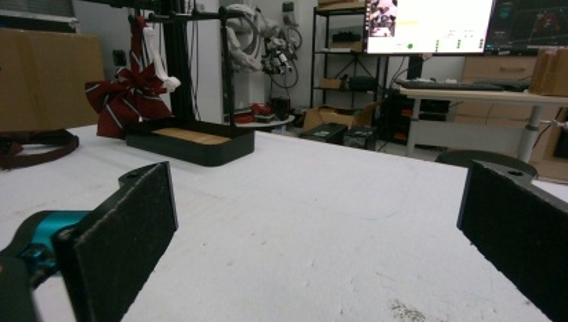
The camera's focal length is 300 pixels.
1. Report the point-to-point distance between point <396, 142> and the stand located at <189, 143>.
267 cm or so.
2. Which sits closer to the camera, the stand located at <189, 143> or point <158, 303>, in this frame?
Point <158, 303> sits closer.
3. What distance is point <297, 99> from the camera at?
I'd estimate 351 cm.
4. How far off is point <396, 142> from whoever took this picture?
278 cm.
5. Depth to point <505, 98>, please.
Depth: 120 cm.
